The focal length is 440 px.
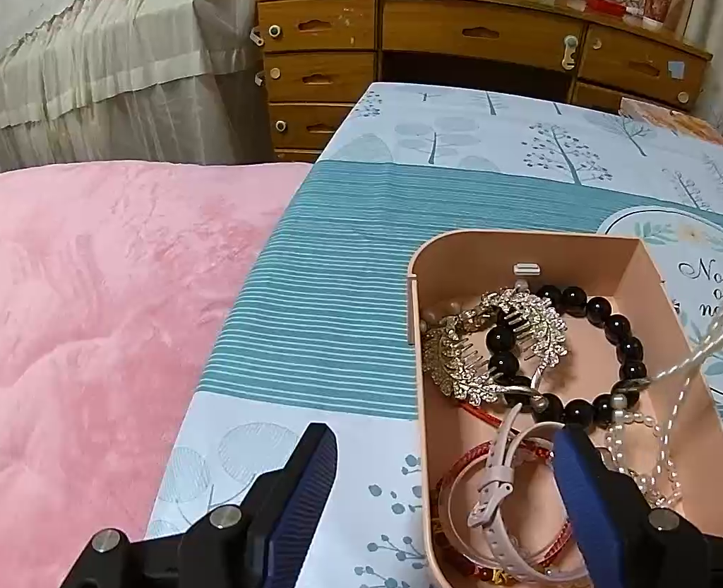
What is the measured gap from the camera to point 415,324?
0.17 meters

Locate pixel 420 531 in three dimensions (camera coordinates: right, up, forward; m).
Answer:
(0.021, -0.098, 0.159)

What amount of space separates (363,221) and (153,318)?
10.63 inches

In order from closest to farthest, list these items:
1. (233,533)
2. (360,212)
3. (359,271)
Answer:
1. (233,533)
2. (359,271)
3. (360,212)

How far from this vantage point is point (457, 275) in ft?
0.74

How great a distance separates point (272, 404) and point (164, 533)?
0.279ft

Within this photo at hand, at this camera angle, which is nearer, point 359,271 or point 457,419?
point 457,419

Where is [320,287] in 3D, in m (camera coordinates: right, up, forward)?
(-0.025, 0.004, 0.262)

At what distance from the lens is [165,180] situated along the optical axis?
620 millimetres

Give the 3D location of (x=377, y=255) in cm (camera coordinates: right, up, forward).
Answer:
(1.0, 2.5, 27.8)

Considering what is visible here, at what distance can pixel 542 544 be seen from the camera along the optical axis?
0.471 feet

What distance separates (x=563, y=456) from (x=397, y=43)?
1.10m

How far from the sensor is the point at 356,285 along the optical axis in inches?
10.24

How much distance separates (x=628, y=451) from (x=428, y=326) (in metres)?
0.12

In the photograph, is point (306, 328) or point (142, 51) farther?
point (142, 51)

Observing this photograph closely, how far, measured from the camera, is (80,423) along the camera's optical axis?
34.5cm

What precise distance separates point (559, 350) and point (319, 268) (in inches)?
6.01

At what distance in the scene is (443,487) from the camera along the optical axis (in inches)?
6.50

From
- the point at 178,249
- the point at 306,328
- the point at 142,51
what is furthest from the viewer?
the point at 142,51

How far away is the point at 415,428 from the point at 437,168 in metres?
0.23

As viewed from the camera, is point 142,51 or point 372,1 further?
point 142,51

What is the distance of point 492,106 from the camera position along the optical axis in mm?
448

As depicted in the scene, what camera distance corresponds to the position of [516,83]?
96.0 centimetres
